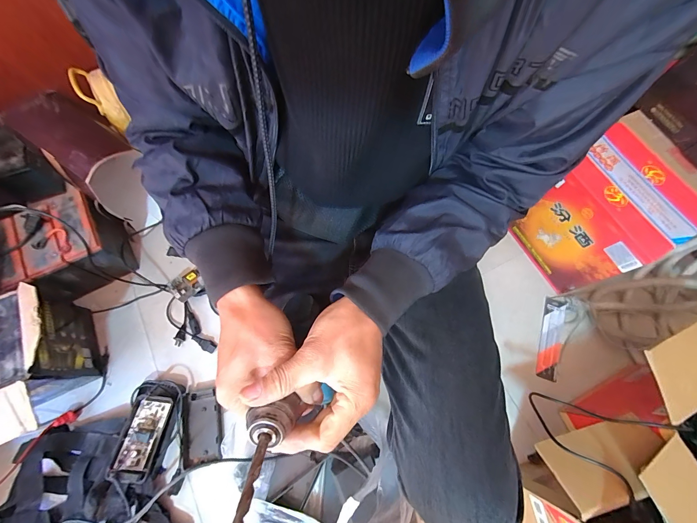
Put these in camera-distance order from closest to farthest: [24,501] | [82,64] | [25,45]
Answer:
[24,501]
[25,45]
[82,64]

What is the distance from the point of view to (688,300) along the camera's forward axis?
2.810 ft

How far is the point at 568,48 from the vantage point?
0.629 feet

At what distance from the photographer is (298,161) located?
0.981 ft

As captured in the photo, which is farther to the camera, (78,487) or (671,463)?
(78,487)

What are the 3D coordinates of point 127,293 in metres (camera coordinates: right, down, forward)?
(-0.616, 0.089, 0.838)

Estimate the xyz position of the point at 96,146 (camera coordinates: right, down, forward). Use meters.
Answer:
(-0.624, -0.285, 0.743)

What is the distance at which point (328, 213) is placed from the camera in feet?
1.24

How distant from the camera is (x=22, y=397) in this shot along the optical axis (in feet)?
1.82

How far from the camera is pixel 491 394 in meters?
0.32

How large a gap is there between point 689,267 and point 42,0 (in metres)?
1.84

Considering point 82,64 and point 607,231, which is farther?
point 82,64

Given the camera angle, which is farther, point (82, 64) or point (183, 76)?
point (82, 64)

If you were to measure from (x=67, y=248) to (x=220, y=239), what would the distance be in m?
0.66

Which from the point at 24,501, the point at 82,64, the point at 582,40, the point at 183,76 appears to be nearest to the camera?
the point at 582,40

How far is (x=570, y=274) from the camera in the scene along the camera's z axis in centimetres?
85.2

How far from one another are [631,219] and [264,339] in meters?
0.84

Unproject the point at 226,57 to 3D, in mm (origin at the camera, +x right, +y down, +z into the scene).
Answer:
(-88, -148, 217)

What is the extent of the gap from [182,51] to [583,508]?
798mm

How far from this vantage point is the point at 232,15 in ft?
0.62

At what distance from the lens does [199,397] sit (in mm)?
744

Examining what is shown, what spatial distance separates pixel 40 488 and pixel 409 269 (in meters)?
0.92

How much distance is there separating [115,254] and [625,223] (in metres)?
1.21
